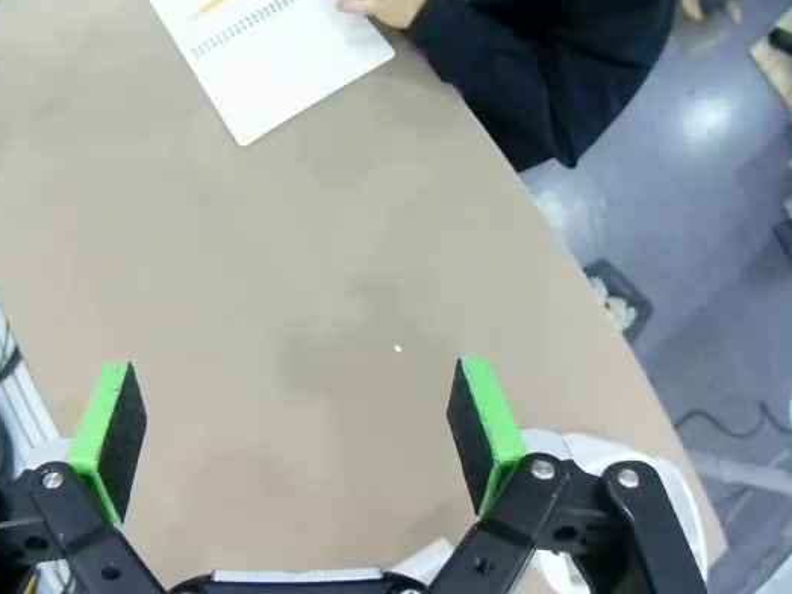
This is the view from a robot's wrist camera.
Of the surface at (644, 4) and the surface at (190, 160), the surface at (644, 4) is higher.
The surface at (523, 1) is 4.0 centimetres above the table.
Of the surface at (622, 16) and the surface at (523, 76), the surface at (622, 16) is higher.
